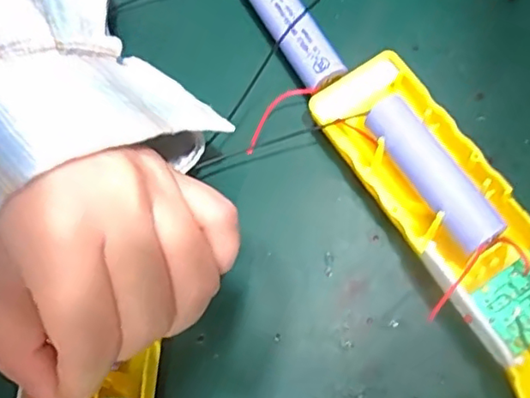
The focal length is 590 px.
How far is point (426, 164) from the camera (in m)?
0.211
